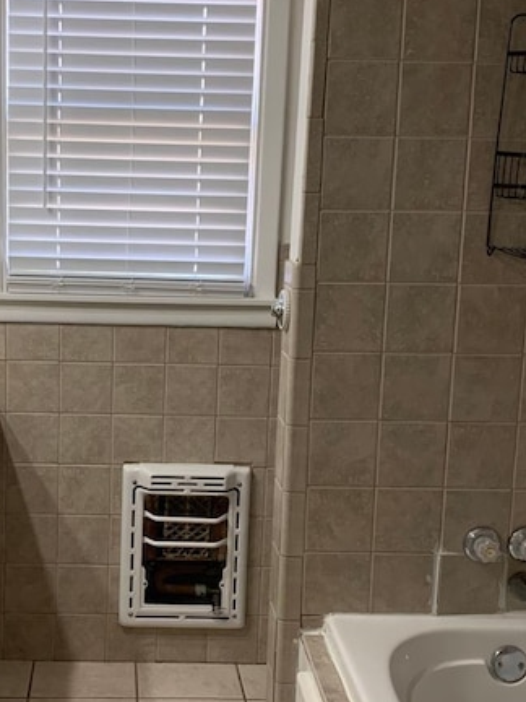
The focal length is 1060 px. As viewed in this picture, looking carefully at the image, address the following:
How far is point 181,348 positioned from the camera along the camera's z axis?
313 centimetres

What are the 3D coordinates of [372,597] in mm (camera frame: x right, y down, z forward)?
(257, 583, 2534)

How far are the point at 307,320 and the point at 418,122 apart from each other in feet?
1.63

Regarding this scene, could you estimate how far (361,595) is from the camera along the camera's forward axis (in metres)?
2.53

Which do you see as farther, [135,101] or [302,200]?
[135,101]

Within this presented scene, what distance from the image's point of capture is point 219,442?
3.20m

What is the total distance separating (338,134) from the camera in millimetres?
2357

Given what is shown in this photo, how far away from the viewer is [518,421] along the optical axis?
251 cm

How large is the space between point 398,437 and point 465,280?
1.28ft

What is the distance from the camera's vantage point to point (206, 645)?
3.30 meters

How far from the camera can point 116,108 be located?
3018 mm

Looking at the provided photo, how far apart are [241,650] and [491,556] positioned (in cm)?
112

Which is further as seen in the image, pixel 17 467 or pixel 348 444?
pixel 17 467

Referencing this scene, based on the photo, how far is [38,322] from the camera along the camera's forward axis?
10.1ft

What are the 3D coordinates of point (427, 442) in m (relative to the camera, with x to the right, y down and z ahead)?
(0.38, 0.21, 2.50)

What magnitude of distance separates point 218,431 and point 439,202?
1101 millimetres

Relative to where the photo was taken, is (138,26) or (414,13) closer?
(414,13)

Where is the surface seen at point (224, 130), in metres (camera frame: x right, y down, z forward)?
(-0.11, -0.64, 3.08)

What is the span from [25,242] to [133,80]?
0.56 metres

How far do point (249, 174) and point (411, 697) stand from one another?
1523 millimetres

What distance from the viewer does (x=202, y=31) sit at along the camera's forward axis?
119 inches
